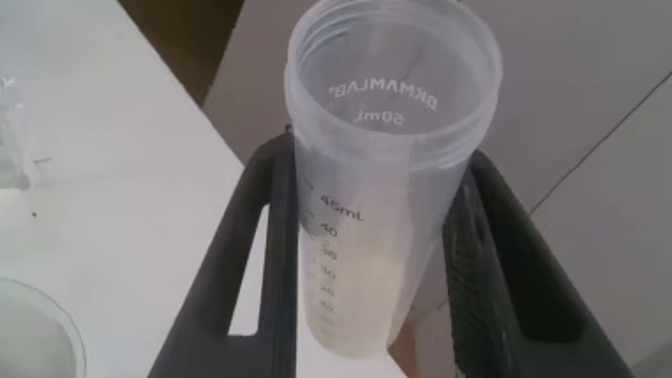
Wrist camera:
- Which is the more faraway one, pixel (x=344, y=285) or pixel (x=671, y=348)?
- pixel (x=671, y=348)
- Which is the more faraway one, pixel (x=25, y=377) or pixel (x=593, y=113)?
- pixel (x=593, y=113)
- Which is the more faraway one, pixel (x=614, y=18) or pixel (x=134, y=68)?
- pixel (x=614, y=18)
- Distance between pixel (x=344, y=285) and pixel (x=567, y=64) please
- Somewhere around 103.3 cm.
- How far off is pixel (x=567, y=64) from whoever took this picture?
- The camera is 104.4 cm from pixel (x=567, y=64).
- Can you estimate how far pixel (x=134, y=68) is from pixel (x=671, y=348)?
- Somewhere around 75.4 cm.
